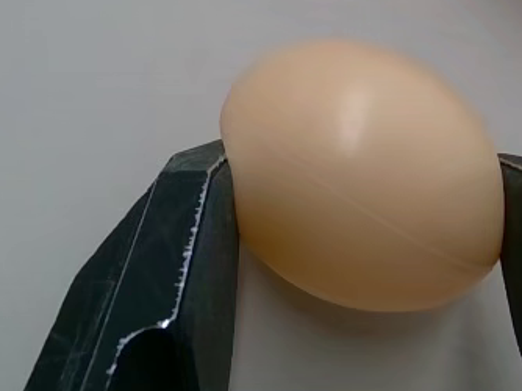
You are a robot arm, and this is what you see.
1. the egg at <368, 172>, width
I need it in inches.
1.5
